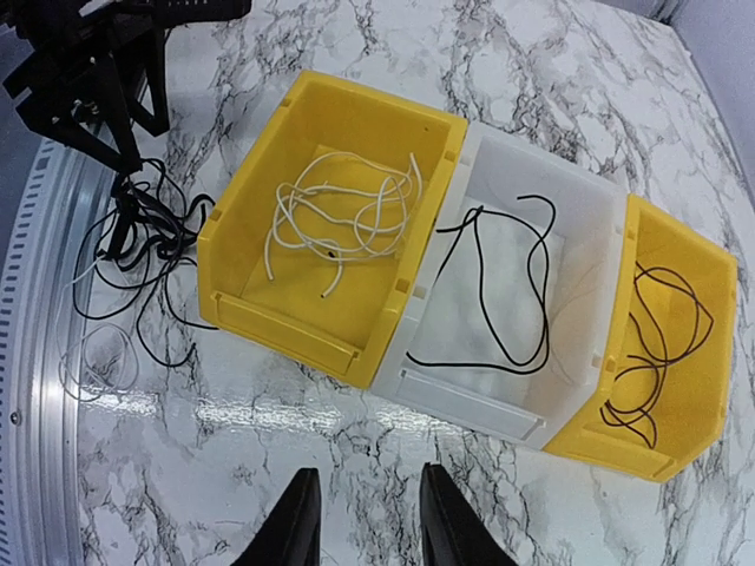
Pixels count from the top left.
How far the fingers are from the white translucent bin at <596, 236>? About 232 millimeters from the white translucent bin at <596, 236>.
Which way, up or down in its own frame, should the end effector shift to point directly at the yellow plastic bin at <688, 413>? In the gripper's frame, the vertical direction toward the yellow plastic bin at <688, 413> is down.
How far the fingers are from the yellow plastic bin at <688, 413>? About 272 millimeters from the yellow plastic bin at <688, 413>.
